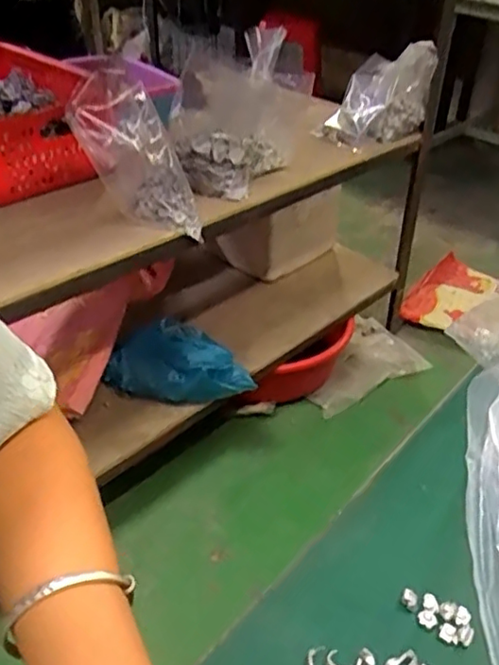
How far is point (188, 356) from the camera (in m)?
1.147
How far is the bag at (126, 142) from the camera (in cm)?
95.3
